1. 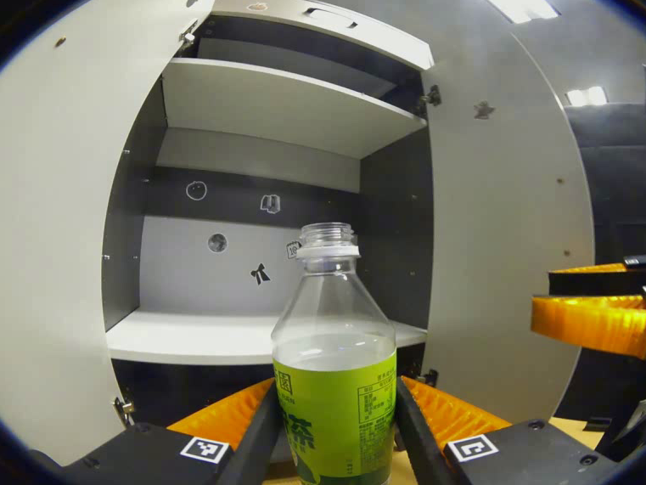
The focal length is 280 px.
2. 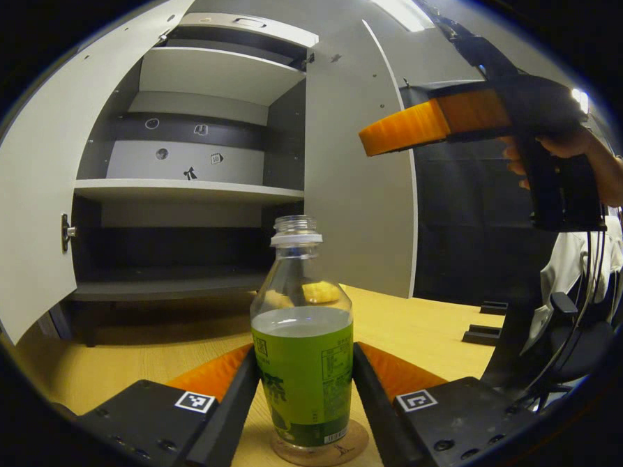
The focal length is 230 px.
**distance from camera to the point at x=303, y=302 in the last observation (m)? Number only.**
0.110

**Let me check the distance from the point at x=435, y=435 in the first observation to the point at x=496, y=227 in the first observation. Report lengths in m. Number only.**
0.343

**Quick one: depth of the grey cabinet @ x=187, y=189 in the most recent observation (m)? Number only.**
0.346

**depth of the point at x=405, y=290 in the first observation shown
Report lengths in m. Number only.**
0.503

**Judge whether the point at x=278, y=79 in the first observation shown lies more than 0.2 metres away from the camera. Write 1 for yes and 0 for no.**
1

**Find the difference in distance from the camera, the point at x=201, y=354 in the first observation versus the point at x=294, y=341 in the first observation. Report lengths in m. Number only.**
0.166

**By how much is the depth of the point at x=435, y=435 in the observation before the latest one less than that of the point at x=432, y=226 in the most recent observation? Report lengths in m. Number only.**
0.966

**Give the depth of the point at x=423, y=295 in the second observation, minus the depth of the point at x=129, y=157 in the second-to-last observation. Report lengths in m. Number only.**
0.767

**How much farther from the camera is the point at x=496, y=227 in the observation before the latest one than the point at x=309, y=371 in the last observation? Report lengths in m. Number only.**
0.229

